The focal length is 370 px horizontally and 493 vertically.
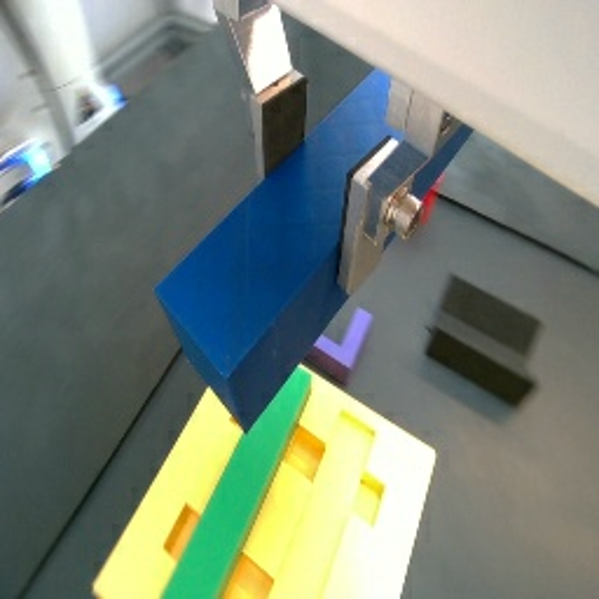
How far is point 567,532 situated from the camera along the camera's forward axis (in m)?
0.378

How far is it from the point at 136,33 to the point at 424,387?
2.920 feet

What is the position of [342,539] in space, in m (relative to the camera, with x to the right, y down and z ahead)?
(0.045, 0.159, 0.325)

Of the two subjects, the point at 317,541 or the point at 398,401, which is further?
the point at 398,401

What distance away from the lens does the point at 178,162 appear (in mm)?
475

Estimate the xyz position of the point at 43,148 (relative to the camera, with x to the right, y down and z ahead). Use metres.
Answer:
(-0.354, -0.164, 0.515)

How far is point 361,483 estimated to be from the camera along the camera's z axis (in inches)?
14.58

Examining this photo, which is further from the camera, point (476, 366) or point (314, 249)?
point (476, 366)

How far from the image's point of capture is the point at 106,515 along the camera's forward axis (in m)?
0.381

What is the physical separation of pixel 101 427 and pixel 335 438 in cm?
25.4

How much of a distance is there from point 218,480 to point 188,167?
309 millimetres

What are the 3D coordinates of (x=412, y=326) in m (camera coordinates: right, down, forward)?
(0.162, 0.025, 0.493)

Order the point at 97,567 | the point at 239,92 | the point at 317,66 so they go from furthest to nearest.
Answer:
the point at 317,66 → the point at 239,92 → the point at 97,567

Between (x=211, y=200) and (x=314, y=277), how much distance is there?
15.76 inches

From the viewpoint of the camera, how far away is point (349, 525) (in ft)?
1.083

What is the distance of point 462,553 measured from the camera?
1.211 ft

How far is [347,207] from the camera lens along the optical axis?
0.431 feet

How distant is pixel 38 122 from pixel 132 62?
1.410ft

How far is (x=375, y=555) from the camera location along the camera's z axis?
1.047 ft

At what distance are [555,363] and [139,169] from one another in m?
0.555

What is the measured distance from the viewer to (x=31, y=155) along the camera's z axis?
529 mm

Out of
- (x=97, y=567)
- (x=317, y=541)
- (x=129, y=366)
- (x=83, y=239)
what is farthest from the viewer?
(x=129, y=366)

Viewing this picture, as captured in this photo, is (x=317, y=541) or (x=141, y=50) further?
(x=141, y=50)
